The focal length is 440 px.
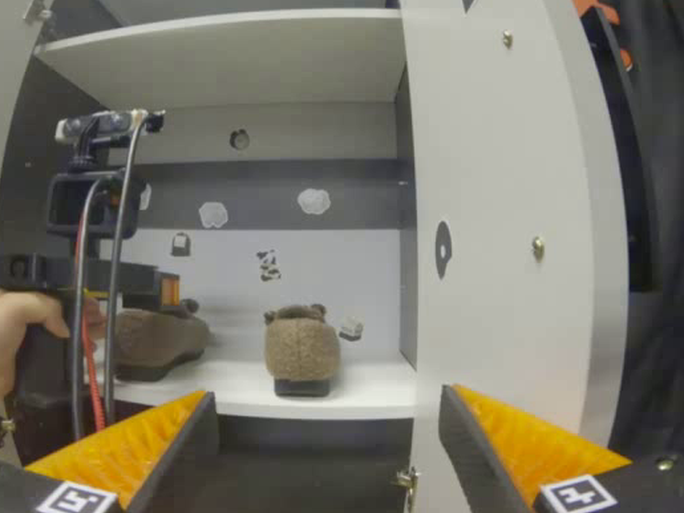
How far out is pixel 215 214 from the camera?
0.656 m

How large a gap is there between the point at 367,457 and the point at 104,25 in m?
0.900

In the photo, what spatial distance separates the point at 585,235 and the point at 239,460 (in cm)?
60.8

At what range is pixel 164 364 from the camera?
17.74 inches

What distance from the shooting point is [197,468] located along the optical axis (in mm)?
115

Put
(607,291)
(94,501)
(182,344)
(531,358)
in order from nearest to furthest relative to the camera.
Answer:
(94,501) → (607,291) → (531,358) → (182,344)

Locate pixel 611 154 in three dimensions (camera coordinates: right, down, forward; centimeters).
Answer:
(8.5, -3.4, 11.0)

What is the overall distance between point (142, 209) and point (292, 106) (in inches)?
12.60

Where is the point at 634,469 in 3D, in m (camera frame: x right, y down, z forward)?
(0.069, 0.059, 0.070)

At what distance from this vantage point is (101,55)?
1.445ft

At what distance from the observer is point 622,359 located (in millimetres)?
108

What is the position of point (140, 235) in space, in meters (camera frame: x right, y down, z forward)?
(-0.338, -0.034, 0.655)

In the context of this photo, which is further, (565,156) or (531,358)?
(531,358)

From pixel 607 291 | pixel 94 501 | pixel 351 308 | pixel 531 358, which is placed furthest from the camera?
pixel 351 308

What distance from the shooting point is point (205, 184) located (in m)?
0.657

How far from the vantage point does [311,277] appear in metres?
0.654

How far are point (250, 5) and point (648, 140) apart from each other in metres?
0.854

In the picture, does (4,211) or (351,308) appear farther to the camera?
(351,308)

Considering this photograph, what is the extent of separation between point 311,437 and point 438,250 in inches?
18.66

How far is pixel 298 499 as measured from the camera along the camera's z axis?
1.497 ft

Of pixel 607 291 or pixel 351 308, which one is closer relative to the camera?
pixel 607 291

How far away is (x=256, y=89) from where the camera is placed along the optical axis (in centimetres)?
60.1

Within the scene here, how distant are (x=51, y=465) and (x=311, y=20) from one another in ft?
1.630
